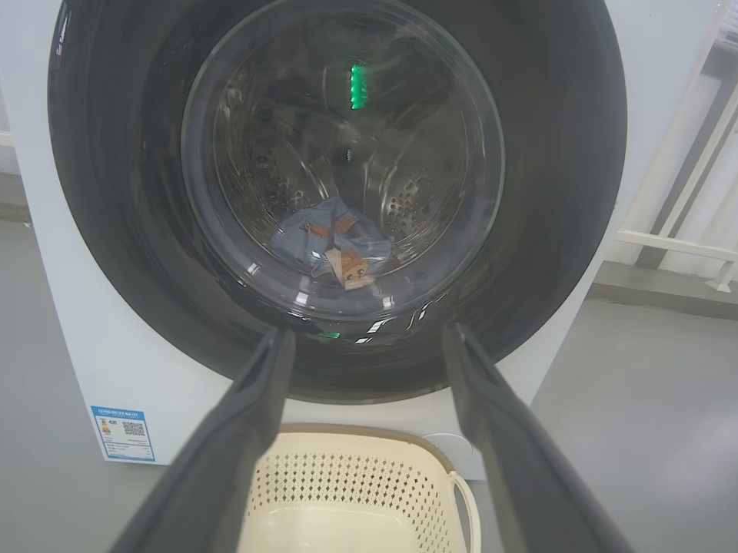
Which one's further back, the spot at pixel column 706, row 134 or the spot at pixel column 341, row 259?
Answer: The spot at pixel column 706, row 134.
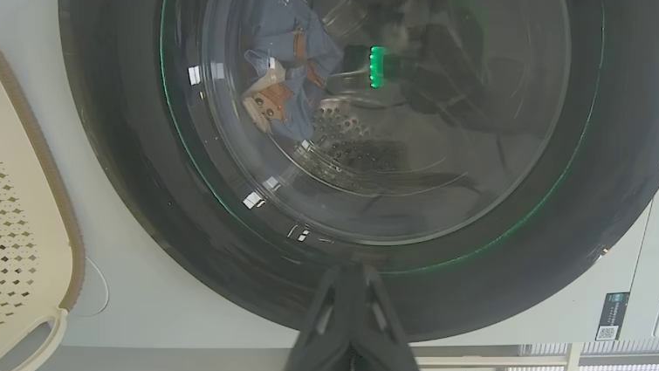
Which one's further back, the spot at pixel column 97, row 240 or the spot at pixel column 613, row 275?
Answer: The spot at pixel column 97, row 240.
